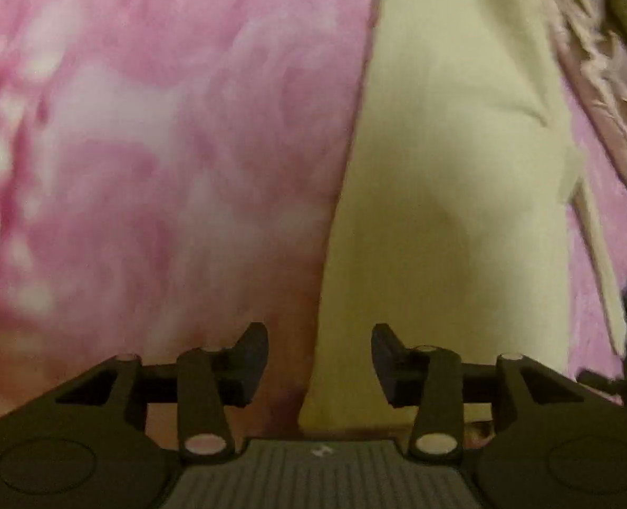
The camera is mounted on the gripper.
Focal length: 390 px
1. What is the depth value of the pale yellow garment at pixel 450,163? No need to be exact. Tell me briefly.
Roughly 26 cm.
2. Guess how far the pink rose-patterned blanket at pixel 117,137 is from the lens. No need to be exact. Tell me briefly.
It's 14 cm away.
3. Can you see a rumpled pinkish quilt? Answer yes or no.
yes
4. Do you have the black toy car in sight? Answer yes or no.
no
5. Pixel 335,13 is further than pixel 274,47 by how much? No need to be exact. Tell me briefly.
Around 3 cm, I think.
